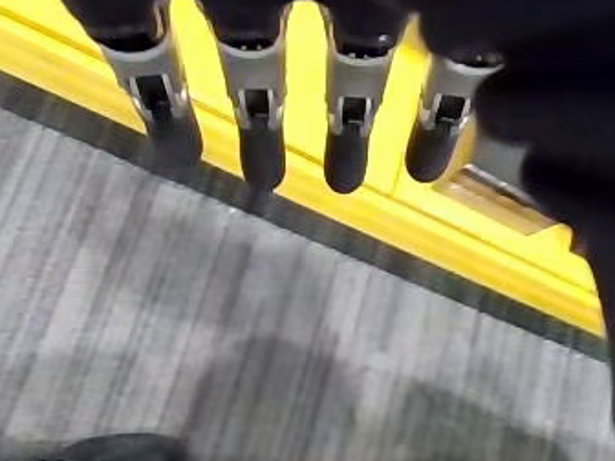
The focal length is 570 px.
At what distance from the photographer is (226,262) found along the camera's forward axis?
2.000 feet

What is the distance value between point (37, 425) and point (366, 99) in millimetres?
497

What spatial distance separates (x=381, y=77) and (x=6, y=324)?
19.86 inches

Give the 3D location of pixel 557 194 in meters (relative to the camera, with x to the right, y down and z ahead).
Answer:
(0.030, -0.004, 0.068)

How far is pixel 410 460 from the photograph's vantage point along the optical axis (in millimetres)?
607

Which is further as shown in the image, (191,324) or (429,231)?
(191,324)

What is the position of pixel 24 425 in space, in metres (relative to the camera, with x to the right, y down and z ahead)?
(-0.263, 0.182, 0.510)

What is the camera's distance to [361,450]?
0.594 meters

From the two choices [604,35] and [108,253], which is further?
[108,253]

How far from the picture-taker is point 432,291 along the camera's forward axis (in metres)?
0.680

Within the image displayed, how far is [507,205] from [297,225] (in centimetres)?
26.2

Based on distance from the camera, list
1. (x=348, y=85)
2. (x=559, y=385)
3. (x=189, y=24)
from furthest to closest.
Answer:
1. (x=559, y=385)
2. (x=189, y=24)
3. (x=348, y=85)

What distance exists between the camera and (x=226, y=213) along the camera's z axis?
624 millimetres

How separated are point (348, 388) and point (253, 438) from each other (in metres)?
0.120

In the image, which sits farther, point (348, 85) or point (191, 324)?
point (191, 324)

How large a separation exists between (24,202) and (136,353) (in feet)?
0.592

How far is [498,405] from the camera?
66.4cm

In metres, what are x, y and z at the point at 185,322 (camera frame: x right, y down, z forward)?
(-0.125, 0.097, 0.578)

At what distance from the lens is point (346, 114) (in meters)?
0.163

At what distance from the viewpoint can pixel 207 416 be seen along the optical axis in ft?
1.827

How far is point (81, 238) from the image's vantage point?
0.572 m

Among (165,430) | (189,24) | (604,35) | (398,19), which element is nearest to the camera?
(604,35)

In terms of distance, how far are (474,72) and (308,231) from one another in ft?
1.699
